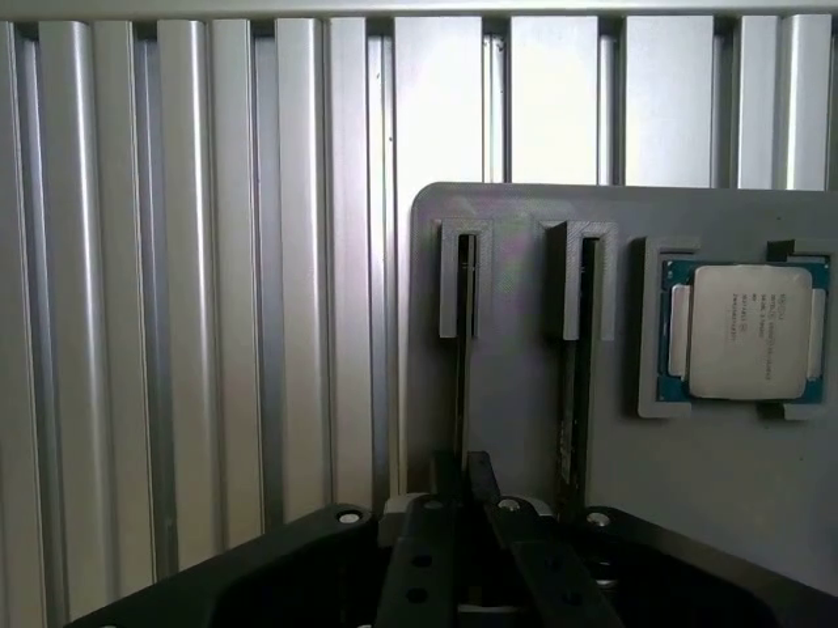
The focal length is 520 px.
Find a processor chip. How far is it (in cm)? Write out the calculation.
Pixel: (743, 326)
Edges: (661, 330), (821, 333)
Size in pixels = √((821 − 661)² + (333 − 330)²) = 160 px
Real size ≈ 5.1 cm
Depth = focal length × real size / size in pixels = 520 × 5.1 / 160 = 16.6 cm
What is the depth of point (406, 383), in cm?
17.8
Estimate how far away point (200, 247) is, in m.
0.178
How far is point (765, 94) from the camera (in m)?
0.177
